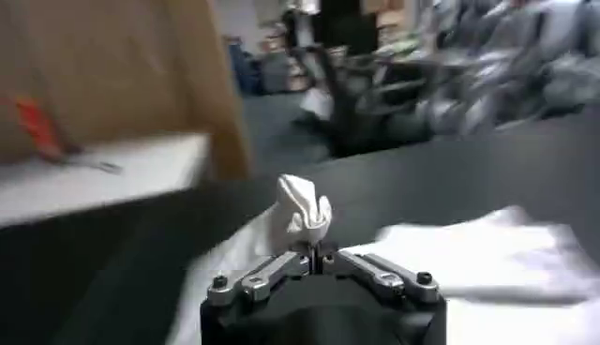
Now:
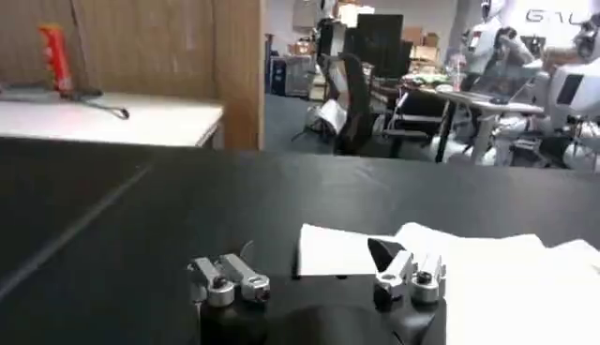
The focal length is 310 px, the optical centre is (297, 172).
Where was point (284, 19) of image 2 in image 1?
[249, 19]
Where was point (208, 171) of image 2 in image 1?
[203, 213]
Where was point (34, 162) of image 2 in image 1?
[42, 246]
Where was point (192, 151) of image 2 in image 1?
[185, 194]
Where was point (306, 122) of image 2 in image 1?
[293, 116]
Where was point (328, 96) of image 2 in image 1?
[309, 84]
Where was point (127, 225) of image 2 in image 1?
[139, 292]
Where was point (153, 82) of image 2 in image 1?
[134, 125]
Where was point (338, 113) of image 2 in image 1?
[322, 101]
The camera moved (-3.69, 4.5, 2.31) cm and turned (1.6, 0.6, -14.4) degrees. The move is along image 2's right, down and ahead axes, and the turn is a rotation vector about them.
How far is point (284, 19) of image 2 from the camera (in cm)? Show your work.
Same point in image 1: (249, 19)
Lens distortion: small
Corrected for the turn = (249, 19) rotated by (-1.6, -0.6, 14.4) degrees = (284, 22)
Shift in y = 22 - 19 = 3 px, too small to triangulate
Depth by eye ≈ 622.0 cm
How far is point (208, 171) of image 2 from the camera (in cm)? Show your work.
Same point in image 1: (203, 213)
Lens distortion: small
Corrected for the turn = (203, 213) rotated by (-1.6, -0.6, 14.4) degrees = (191, 197)
Shift in y = 197 - 171 = 26 px
Pixels from centre = 197 - 172 = 25 px
Depth = (focal length × move down - pixels from centre × move ahead) / shift = (310 × 4.5 - 25 × 2.31) / 26 = (1395 - 57.75) / 26 = 1337.25 / 26 = 51.4 cm
